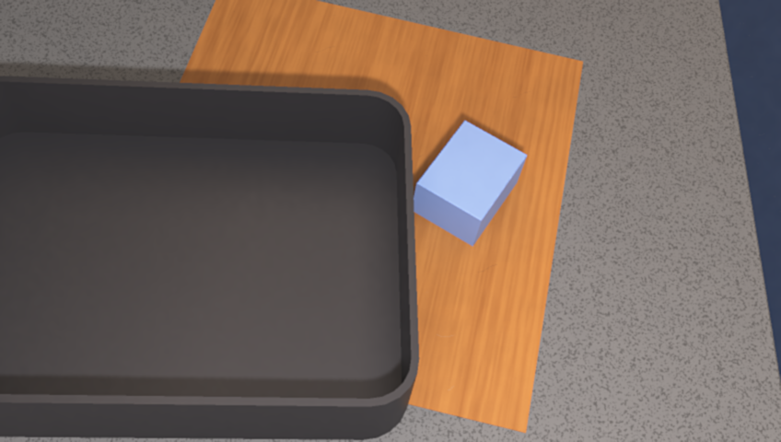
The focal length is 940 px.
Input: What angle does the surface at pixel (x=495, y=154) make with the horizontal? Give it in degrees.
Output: 0
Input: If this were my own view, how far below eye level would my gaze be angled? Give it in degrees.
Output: 59
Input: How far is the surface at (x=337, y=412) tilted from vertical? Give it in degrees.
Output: 0
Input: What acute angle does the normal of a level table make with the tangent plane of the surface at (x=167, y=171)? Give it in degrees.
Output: 90
